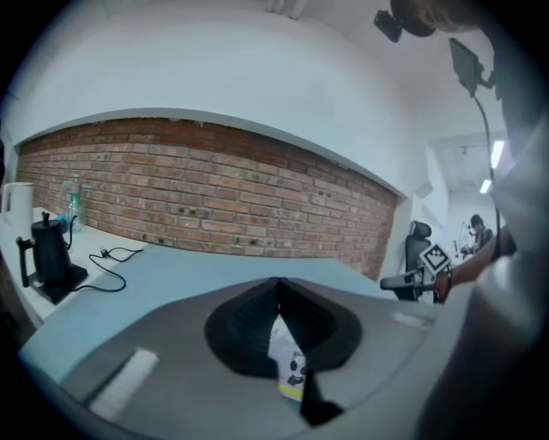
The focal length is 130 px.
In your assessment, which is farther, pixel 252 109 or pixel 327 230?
pixel 327 230

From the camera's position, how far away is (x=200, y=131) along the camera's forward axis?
53.7 cm

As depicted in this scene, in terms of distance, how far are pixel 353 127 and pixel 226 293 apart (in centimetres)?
100.0

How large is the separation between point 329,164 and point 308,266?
0.659 m

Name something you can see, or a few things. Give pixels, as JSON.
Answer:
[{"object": "top book", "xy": [290, 371]}]

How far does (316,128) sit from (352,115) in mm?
350

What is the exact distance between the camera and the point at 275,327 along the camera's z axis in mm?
263

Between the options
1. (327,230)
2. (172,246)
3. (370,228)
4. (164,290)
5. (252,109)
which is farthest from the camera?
(370,228)

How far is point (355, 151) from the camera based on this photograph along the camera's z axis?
68.0 cm

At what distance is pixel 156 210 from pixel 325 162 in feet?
3.323

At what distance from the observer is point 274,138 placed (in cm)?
65.8

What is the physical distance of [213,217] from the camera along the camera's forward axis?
0.617 meters

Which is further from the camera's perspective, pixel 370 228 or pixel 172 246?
pixel 370 228

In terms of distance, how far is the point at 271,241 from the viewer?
0.728 meters

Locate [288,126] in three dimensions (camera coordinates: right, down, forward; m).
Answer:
(0.062, -0.422, 0.540)

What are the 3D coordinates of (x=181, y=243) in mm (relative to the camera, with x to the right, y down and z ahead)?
(-487, 142, 578)

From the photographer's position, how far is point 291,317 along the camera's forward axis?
0.089 m

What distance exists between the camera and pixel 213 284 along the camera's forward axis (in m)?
0.400
